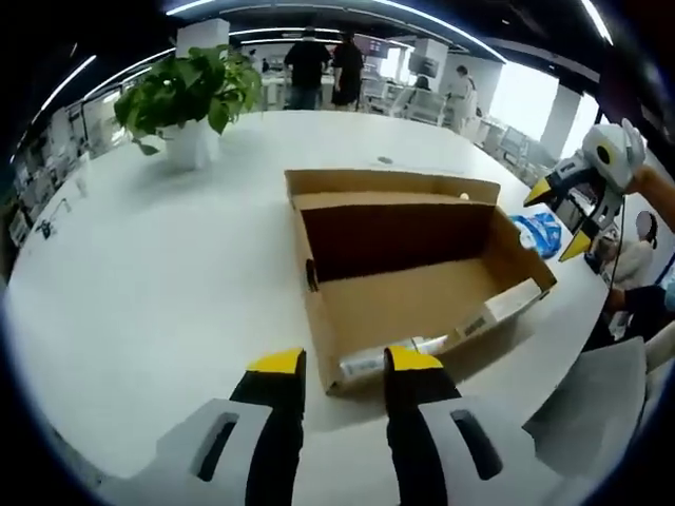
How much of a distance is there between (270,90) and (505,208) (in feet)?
10.80

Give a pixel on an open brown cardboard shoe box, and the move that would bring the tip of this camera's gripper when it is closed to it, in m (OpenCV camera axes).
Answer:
(422,300), offset (0.096, 0.010, 0.130)

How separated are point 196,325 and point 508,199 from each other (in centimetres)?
77.5

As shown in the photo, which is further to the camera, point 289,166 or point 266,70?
point 266,70

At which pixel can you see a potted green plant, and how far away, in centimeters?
(190, 100), 26.9 centimeters

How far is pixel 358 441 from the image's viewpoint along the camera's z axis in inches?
5.62

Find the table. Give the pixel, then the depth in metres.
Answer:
(158, 285), 0.213 metres

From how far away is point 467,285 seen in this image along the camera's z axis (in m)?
0.28

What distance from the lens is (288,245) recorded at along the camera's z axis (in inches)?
11.51

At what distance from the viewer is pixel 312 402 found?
16.6cm

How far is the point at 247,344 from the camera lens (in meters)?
0.19

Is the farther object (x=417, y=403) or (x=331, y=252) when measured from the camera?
(x=331, y=252)

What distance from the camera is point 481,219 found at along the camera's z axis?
29.0 cm

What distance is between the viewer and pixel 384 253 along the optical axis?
275 millimetres

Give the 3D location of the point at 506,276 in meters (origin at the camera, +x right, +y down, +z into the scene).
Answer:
(0.245, 0.039, 0.273)

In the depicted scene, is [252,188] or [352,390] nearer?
[352,390]

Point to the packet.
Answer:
(540,230)

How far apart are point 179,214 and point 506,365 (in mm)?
545

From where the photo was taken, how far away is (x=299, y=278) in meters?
0.26

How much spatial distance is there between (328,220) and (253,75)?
1.503 feet

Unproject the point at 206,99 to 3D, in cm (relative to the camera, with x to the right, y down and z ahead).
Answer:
(-27.2, -29.5, 29.5)
